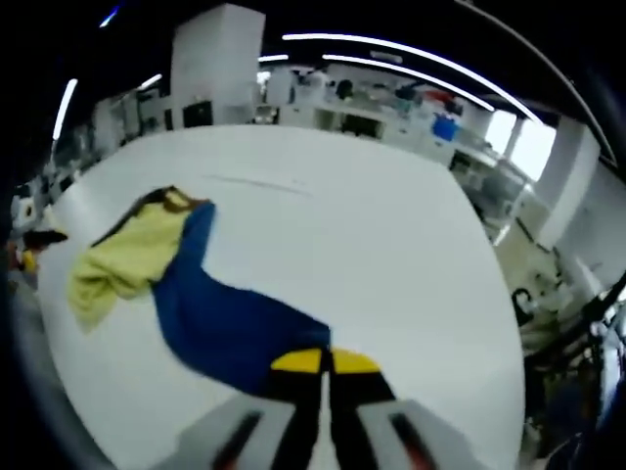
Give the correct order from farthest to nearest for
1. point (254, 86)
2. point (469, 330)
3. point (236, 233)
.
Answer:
point (254, 86), point (236, 233), point (469, 330)

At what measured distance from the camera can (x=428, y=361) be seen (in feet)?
0.62

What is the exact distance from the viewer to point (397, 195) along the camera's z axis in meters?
0.45

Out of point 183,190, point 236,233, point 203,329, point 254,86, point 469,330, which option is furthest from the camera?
point 254,86

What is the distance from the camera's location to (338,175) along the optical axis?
0.49m

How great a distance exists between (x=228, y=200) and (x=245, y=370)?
318 millimetres

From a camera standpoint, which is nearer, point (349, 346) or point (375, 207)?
point (349, 346)

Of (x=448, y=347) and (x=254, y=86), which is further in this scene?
(x=254, y=86)

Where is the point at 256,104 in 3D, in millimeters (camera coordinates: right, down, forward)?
(-812, -1849, 1987)

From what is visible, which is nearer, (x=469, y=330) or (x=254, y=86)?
(x=469, y=330)

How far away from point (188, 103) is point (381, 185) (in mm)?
2971

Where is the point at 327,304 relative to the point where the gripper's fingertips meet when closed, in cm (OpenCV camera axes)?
(-0.5, 0.6, 10.9)

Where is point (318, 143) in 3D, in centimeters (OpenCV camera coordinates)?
(-1.2, -40.0, 68.2)

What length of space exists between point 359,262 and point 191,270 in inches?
9.30

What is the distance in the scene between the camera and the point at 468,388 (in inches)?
6.28

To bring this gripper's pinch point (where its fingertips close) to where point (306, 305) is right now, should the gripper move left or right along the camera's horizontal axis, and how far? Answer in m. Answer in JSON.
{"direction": "left", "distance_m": 0.029}

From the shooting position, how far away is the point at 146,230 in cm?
26.3

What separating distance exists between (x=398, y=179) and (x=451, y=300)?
388 millimetres

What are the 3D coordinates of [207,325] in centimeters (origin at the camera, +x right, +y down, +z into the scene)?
(-12.5, 8.1, 19.1)

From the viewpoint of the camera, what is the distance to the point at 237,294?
224 millimetres

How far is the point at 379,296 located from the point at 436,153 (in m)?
2.19

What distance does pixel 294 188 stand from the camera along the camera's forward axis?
0.42 metres

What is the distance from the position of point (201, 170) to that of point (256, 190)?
0.23 meters

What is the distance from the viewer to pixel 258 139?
68.3cm

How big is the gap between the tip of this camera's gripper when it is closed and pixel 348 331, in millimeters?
94

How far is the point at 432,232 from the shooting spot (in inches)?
14.40

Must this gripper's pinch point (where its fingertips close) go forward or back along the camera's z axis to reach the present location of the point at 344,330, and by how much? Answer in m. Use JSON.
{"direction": "forward", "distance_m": 0.087}
